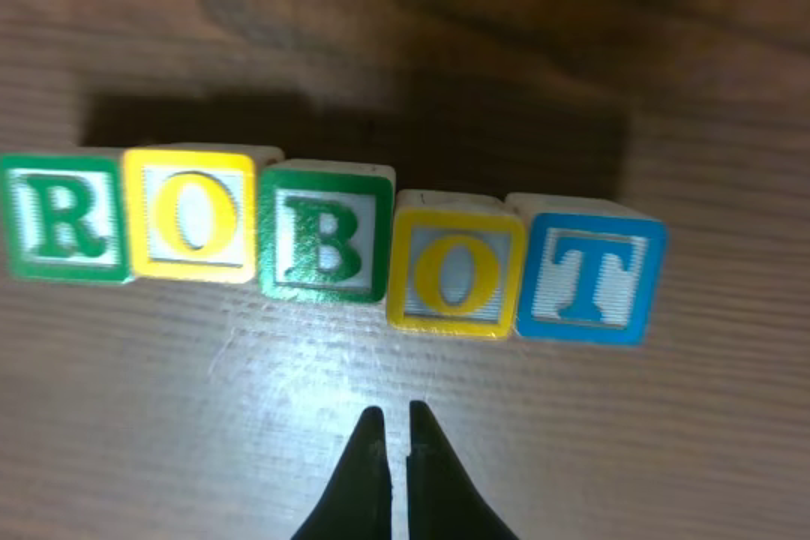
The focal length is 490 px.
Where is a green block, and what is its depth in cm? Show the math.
Location: (59, 189)
Endpoints: (55, 156), (69, 281)
Apparent span = sqrt((69 - 55)**2 + (281 - 156)**2) = 126 px
True span ~ 2.9 cm
Distance = focal length * true span / apparent span = 490 * 2.9 / 126 = 11.3 cm
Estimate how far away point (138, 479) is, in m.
0.17
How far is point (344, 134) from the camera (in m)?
0.13
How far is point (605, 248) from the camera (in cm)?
10.8
